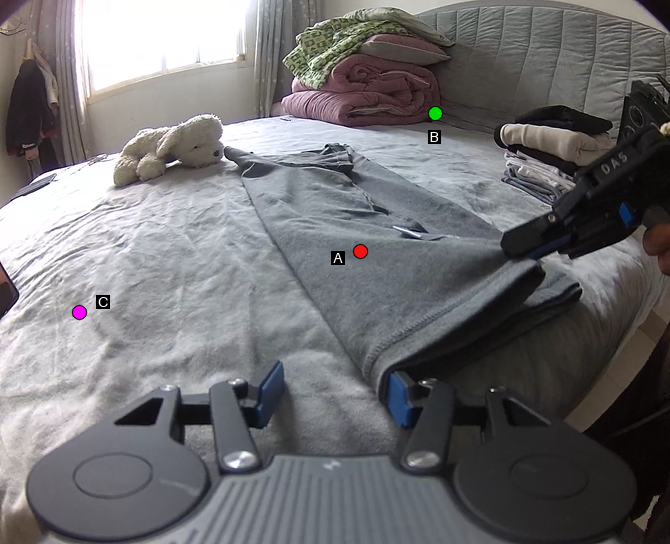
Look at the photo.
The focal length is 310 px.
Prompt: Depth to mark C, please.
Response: 20.1 cm

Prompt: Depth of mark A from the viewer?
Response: 21.5 cm

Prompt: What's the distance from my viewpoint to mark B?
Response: 115.1 cm

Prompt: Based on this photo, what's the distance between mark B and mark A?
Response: 128.8 cm

